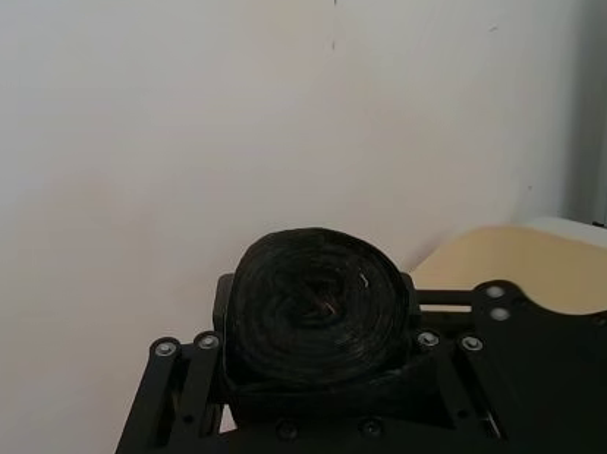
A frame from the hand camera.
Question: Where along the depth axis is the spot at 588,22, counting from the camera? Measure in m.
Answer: Maybe 0.631 meters.

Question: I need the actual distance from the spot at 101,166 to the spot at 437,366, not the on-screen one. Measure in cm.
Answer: Approximately 18.6 centimeters.

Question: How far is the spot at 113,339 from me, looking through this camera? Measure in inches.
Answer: Around 11.5 inches.

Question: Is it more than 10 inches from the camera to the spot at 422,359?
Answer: no

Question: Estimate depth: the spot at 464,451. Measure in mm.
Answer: It's roughly 119 millimeters from the lens.

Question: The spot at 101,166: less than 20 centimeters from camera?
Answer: no

